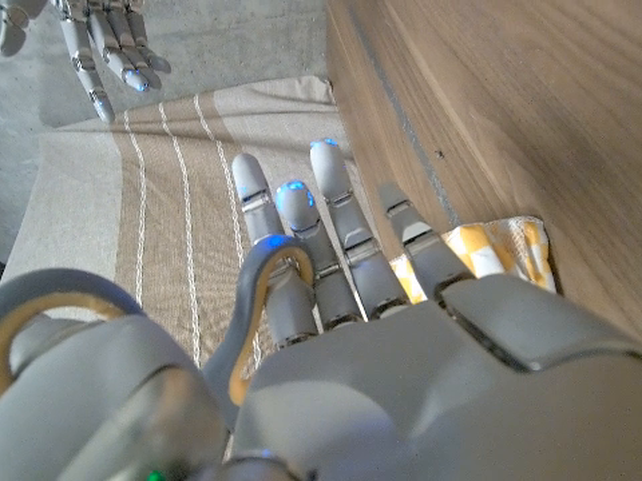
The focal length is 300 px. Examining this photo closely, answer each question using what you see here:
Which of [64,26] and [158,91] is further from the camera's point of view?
[158,91]

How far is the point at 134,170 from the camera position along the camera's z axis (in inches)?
30.03

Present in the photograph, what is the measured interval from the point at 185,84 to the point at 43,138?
441 millimetres

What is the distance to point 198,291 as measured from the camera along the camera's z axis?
1.936ft

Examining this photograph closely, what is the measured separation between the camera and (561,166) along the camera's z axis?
21.3 centimetres

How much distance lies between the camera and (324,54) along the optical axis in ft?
2.896

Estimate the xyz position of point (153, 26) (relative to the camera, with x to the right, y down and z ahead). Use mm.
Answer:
(-420, -491, 732)

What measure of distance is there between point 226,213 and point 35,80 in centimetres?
63.7

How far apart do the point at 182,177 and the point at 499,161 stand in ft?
2.303

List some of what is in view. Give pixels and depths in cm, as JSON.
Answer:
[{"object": "towel", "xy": [500, 250], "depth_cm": 22.6}]

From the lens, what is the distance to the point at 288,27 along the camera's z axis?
805mm

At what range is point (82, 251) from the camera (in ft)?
2.087

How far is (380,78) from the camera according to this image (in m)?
0.502

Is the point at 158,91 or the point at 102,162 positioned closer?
the point at 102,162

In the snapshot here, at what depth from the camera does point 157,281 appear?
1.969 ft

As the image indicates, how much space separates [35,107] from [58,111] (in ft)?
0.173

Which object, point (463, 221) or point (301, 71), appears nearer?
point (463, 221)

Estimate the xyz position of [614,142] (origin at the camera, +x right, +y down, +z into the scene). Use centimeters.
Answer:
(16.5, -5.1, 17.9)
